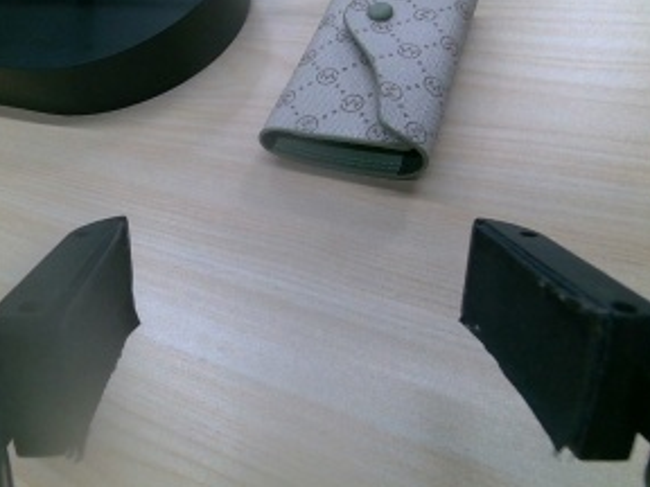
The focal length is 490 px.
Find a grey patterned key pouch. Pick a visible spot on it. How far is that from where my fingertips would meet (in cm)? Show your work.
Where the fingertips would meet: at (293, 244), depth: about 11.2 cm
Grey patterned key pouch: at (359, 109), depth: about 17.9 cm
Forward = object depth - fingertip depth = 17.9 - 11.2 = 6.7 cm
Right of the fingertips: about 3.0 cm
Down from the fingertips: about -4.5 cm
Straight-line distance = sqrt(forward^2 + right^2 + down^2) = sqrt(6.7^2 + 3.0^2 + (-4.5)^2) = 8.6 cm
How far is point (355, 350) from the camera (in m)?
0.15
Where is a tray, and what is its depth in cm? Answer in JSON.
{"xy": [64, 30], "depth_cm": 29.2}
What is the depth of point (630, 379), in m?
0.07
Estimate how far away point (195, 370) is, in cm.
15.7
